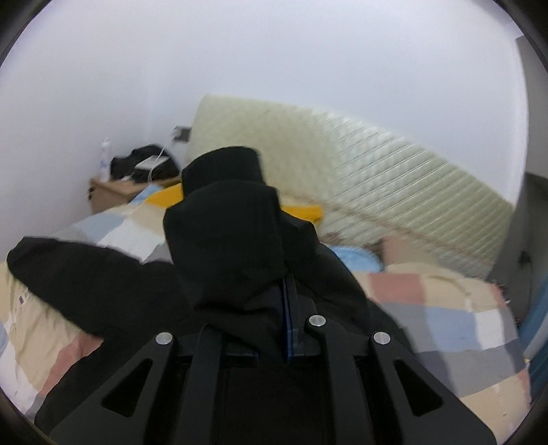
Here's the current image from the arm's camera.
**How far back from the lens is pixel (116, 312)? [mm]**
I'd estimate 257 millimeters.

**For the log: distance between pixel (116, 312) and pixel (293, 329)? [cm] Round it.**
Looks like 34 centimeters.

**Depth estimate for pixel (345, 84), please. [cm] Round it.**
Around 73 centimeters.

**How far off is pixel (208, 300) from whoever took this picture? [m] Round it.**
I'd say 0.09 meters.

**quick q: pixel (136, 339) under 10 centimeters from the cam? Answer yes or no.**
no

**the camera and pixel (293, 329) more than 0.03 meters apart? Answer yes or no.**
yes

